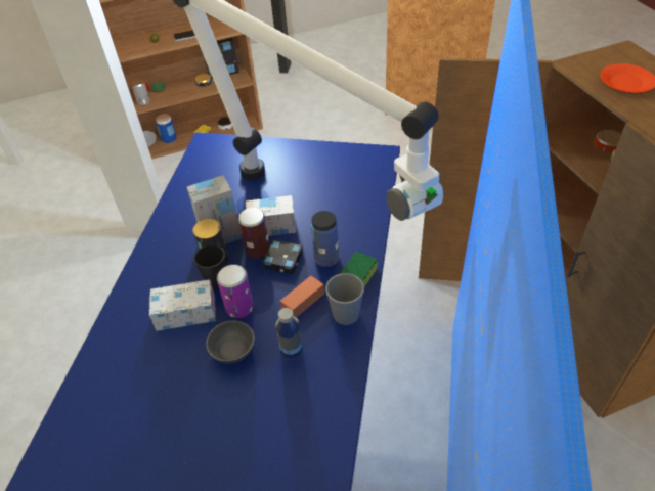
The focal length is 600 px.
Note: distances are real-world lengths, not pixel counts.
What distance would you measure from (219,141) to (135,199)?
99.8cm

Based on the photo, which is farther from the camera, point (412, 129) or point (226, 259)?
point (226, 259)

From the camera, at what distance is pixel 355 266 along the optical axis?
4.739 ft

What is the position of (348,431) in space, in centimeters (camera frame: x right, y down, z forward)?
(4.2, 37.2, 119.3)

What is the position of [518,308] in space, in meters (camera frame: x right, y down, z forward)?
(0.307, 0.101, 0.958)

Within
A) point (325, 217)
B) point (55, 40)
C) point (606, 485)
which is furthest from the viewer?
point (55, 40)

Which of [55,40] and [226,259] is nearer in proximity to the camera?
[226,259]

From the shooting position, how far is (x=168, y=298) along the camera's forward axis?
137.1cm

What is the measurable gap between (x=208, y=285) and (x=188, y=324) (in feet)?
0.331

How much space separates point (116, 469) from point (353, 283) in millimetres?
617

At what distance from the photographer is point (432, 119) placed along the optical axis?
1240 mm

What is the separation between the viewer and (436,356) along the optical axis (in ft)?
7.739

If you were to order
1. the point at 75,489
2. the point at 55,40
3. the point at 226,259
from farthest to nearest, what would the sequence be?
1. the point at 55,40
2. the point at 226,259
3. the point at 75,489

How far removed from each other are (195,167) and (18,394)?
127.4cm

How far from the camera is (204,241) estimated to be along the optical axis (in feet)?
4.683

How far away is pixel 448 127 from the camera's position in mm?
2036

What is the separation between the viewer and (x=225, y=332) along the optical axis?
1.352m

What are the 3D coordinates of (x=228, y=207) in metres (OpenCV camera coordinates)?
(-0.246, -0.096, 1.485)

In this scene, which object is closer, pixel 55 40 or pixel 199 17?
pixel 199 17

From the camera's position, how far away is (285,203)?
1.552m

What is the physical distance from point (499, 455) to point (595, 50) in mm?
1391

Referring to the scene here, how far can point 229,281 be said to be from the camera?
1316mm

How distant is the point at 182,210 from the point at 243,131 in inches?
10.90
